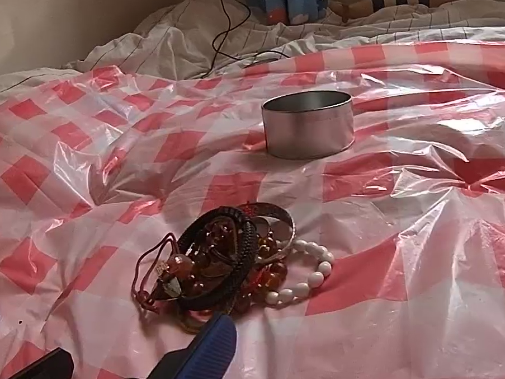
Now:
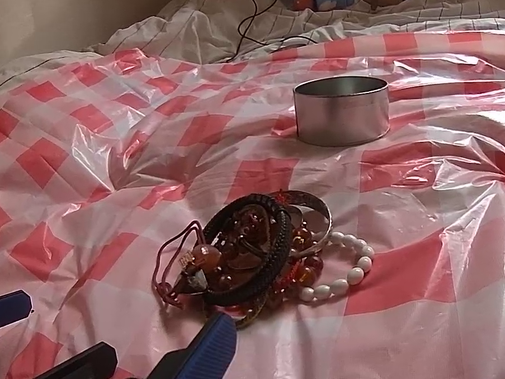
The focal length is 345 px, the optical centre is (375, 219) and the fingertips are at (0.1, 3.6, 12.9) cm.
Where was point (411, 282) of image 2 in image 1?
[367, 284]
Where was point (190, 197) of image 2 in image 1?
[166, 211]
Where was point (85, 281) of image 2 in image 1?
[69, 292]
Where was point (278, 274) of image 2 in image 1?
[244, 279]
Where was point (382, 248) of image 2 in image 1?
[342, 253]
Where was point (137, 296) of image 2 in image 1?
[118, 304]
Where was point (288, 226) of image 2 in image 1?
[254, 235]
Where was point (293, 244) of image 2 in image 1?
[259, 252]
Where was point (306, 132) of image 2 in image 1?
[274, 146]
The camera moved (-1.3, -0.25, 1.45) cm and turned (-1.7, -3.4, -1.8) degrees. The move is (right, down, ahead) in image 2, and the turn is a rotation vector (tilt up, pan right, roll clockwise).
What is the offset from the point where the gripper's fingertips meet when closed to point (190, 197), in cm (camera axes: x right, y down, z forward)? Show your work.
In image 1: (166, 211)
Lens distortion: too large to triangulate
Depth ≈ 28.0 cm
Right of the camera ≈ -16.8 cm
Down from the camera ≈ -2.0 cm
From the fingertips = (right, down, depth) − fingertips = (-16.8, -2.0, 28.0) − (0.1, 3.6, 12.9) = (-16.9, -5.6, 15.1) cm
Would closing now pinch that exact spot? no
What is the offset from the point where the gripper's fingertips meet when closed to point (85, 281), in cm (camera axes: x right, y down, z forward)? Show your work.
In image 1: (69, 292)
Lens distortion: too large to triangulate
Depth ≈ 18.0 cm
Right of the camera ≈ -21.0 cm
Down from the camera ≈ 4.4 cm
From the fingertips = (right, down, depth) − fingertips = (-21.0, 4.4, 18.0) − (0.1, 3.6, 12.9) = (-21.1, 0.8, 5.1) cm
Would closing now pinch that exact spot? no
